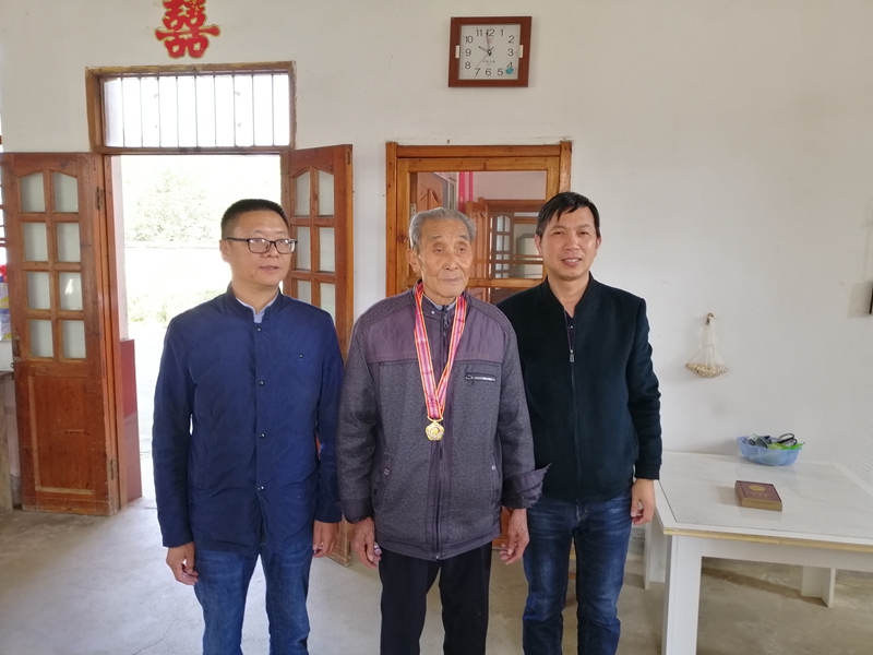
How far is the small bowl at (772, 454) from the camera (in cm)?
301.3
